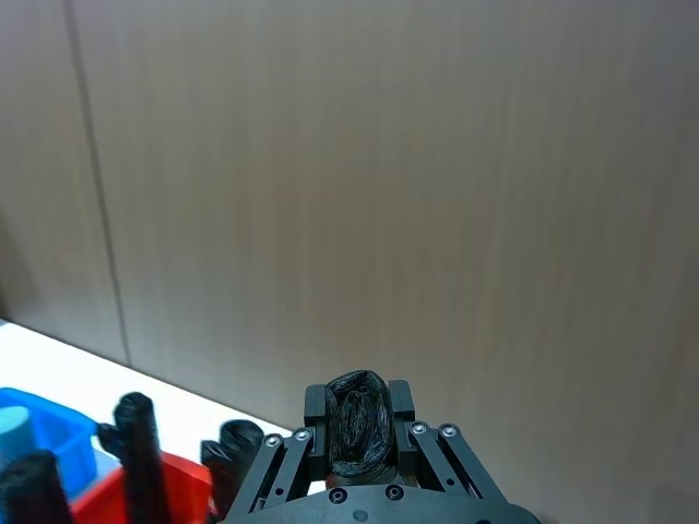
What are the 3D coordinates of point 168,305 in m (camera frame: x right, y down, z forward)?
(-0.267, 0.063, 0.641)

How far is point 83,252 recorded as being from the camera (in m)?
0.692

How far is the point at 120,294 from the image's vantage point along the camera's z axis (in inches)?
27.00

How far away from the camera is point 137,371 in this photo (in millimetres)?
731

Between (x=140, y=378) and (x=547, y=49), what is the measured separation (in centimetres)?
72.8

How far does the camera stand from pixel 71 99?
593mm

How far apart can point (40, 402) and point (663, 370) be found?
2.260 feet

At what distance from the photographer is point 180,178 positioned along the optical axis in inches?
21.85

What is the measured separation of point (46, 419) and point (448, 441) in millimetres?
585

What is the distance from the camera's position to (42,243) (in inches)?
28.91

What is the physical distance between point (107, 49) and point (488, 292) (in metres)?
0.546

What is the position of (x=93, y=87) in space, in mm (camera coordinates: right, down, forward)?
(-340, -234, 569)

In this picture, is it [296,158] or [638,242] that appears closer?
[638,242]

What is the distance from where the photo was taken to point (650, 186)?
334mm

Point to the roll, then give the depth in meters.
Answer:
(355,419), 0.146 meters

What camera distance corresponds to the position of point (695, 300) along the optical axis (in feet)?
1.132

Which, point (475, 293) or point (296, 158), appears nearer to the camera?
point (475, 293)

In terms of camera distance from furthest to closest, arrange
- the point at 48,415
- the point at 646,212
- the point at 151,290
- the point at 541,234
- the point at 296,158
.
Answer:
the point at 151,290, the point at 48,415, the point at 296,158, the point at 541,234, the point at 646,212
